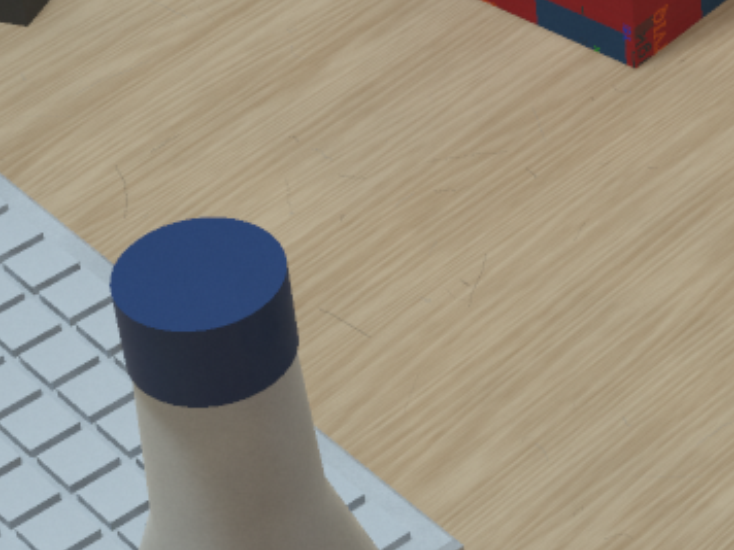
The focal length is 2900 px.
The bottle at 250,542 has a depth from the camera of 20.0 inches.
The 3D distance between the bottle at 250,542 and pixel 648,29 comes to 17.0 inches.
Pixel 67,258 has a depth from the camera of 33.1 inches.
Pixel 1,248 sits 33.3 inches from the camera.
